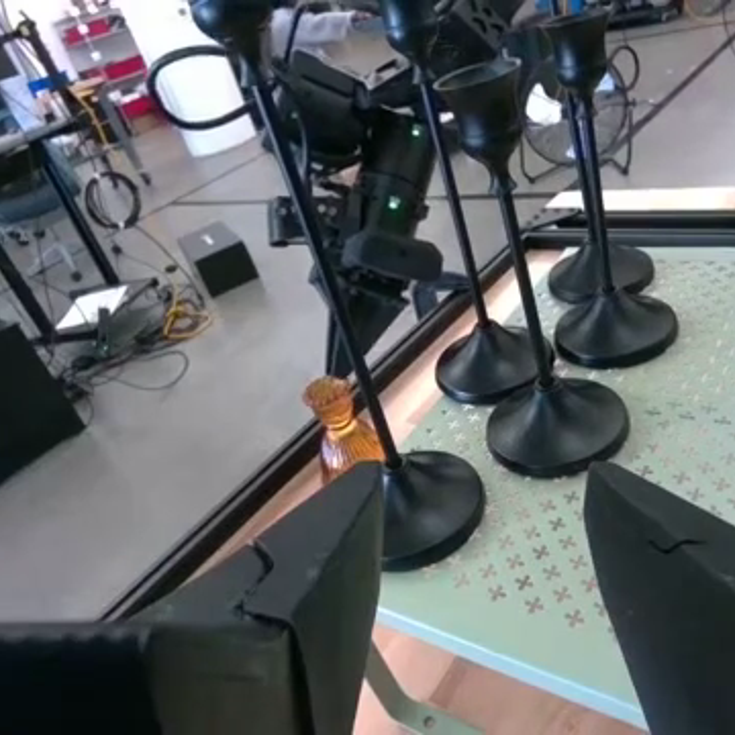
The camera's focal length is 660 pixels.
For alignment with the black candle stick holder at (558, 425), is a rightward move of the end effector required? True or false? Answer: True.
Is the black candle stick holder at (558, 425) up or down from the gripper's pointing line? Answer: down
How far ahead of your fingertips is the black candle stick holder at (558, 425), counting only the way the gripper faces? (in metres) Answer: 0.181
